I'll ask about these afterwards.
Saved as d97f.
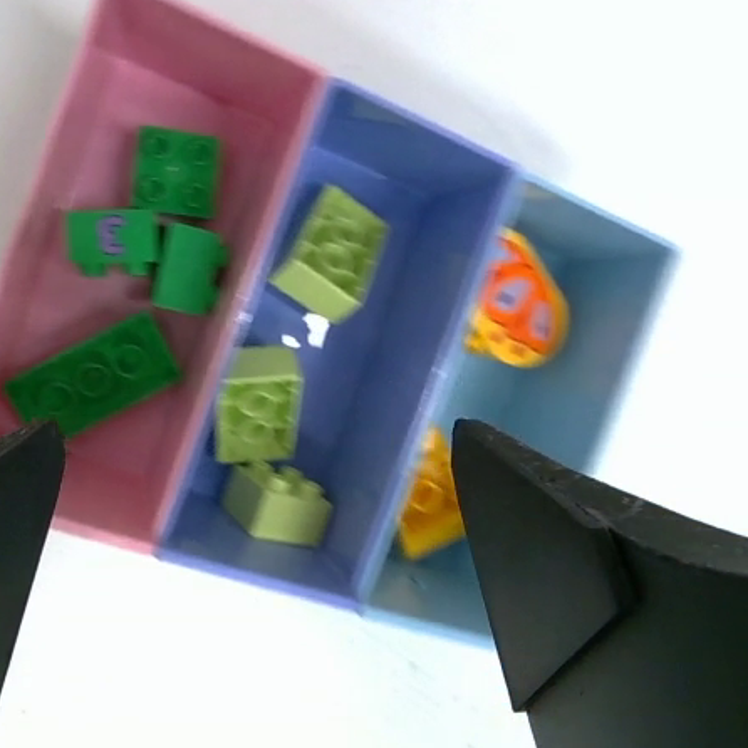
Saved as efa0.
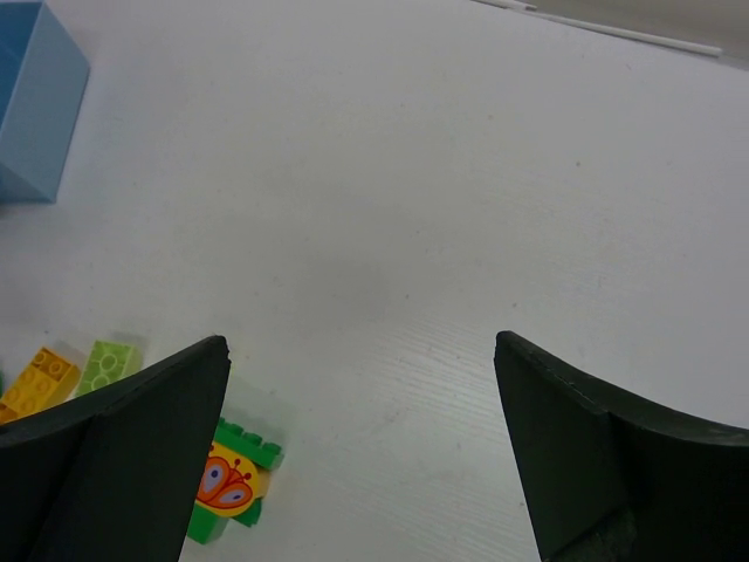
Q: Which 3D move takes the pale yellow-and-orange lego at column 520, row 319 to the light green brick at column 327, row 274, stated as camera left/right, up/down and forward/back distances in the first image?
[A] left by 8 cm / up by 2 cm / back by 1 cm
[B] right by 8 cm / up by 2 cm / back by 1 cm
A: A
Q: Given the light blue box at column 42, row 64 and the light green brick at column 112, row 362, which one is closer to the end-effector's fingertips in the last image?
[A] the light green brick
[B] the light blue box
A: A
